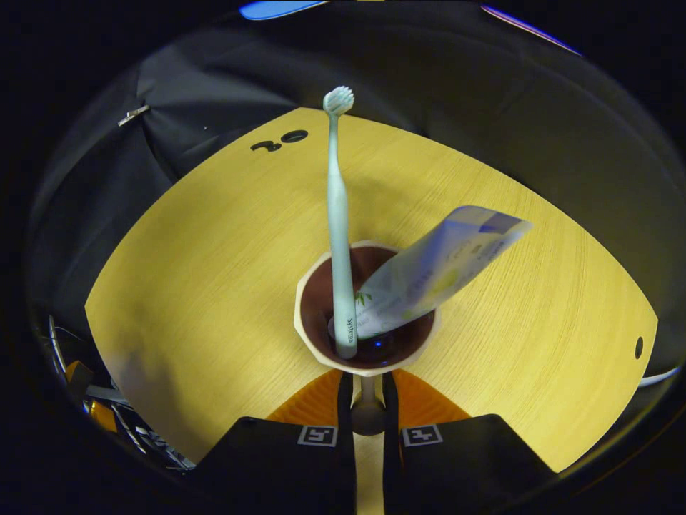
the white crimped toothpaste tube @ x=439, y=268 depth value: 6.3 centimeters.
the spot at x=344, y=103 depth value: 10.2 centimeters.
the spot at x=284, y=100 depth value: 44.0 centimeters.
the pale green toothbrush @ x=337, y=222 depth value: 10.5 centimeters.
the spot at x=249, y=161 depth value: 37.2 centimeters.
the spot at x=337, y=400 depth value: 9.1 centimeters.
